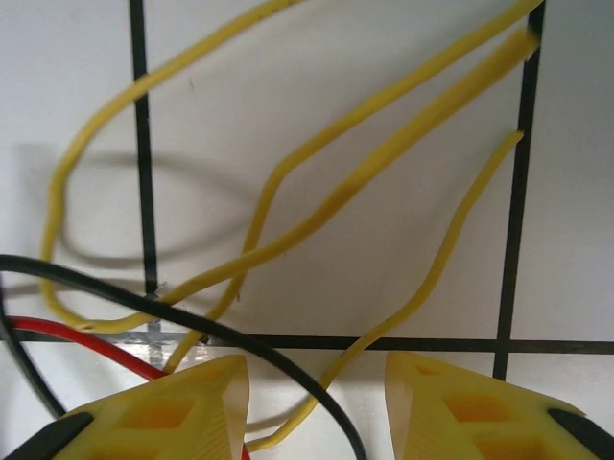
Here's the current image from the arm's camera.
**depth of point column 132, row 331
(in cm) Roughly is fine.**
~11 centimetres

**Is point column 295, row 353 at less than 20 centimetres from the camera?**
yes

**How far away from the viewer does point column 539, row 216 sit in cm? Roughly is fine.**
~10 centimetres

